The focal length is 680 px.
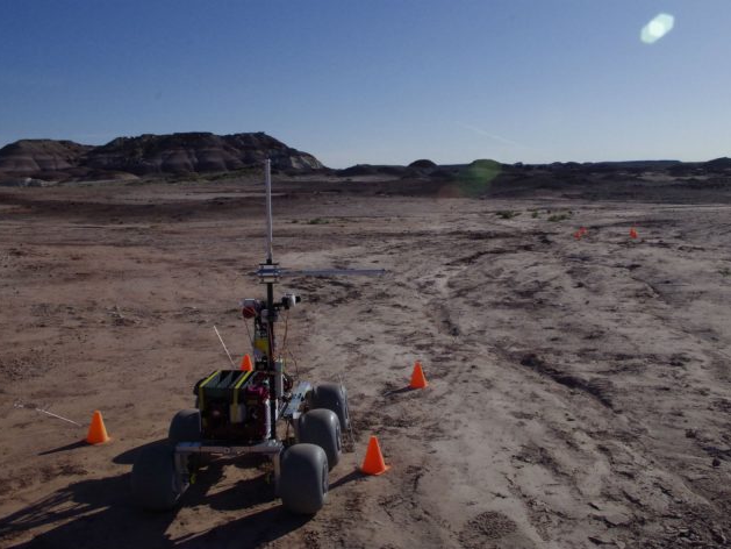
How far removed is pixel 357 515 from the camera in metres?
5.63

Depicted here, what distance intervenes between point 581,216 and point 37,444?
29.2 meters

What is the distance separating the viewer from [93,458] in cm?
677

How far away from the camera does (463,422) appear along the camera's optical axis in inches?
301

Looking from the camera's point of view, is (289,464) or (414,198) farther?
(414,198)

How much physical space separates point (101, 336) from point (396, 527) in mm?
7732

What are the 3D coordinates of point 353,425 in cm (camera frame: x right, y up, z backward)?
(-13, -169, -767)

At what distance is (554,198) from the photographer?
4758 centimetres

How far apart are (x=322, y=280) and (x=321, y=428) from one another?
418 inches

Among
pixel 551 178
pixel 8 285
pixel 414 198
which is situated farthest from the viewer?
pixel 551 178

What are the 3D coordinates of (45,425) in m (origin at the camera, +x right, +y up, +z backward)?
(-3.56, -1.68, -7.71)

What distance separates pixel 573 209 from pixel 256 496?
111 ft

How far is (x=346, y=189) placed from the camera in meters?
57.5

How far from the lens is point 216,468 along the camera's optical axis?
649 cm

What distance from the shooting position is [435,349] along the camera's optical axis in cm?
1079

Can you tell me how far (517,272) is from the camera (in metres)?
17.1

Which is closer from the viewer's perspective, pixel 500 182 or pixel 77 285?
pixel 77 285

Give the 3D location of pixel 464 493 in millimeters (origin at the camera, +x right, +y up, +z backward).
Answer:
(869, -1925, -5970)

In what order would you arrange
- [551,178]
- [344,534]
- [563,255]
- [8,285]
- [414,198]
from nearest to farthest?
[344,534] < [8,285] < [563,255] < [414,198] < [551,178]

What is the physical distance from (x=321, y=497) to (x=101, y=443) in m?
2.95

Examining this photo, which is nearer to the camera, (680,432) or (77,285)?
(680,432)

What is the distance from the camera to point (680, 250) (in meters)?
19.2

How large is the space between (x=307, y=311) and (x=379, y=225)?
1694 cm
